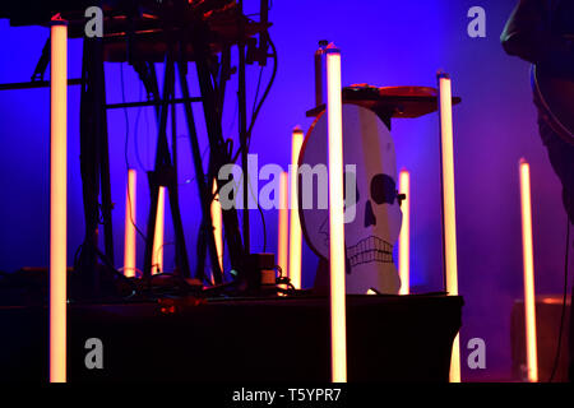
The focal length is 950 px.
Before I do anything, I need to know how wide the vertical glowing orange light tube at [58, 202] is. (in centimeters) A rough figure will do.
5 centimeters
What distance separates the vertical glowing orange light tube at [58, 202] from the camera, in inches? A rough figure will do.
118 inches
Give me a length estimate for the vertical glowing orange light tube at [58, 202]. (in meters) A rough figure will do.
1.13 meters
